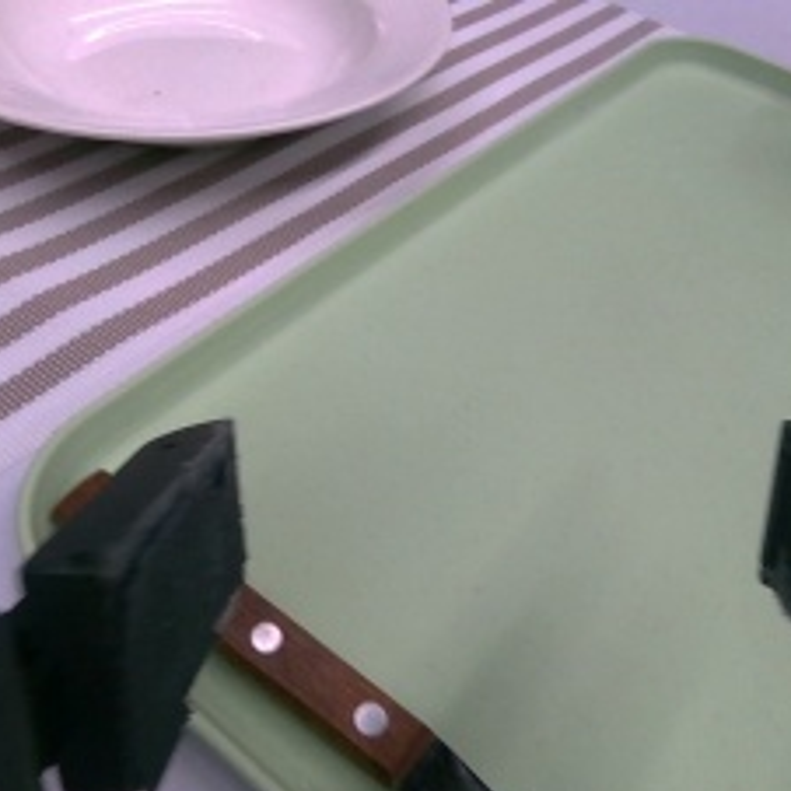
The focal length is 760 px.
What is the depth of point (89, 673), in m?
0.065
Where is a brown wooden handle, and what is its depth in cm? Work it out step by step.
Location: (271, 645)
Edges: (301, 710), (342, 658)
Apparent span = √((342 - 301)² + (710 - 658)²) = 66 px
Physical span ≈ 1.2 cm
Depth = focal length · physical span / apparent span = 760 · 1.2 / 66 = 13.8 cm
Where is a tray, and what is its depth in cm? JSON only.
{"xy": [722, 257], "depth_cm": 27.2}
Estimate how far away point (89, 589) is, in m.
0.064
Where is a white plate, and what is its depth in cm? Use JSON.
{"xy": [155, 71], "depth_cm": 31.4}
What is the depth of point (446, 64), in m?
0.356
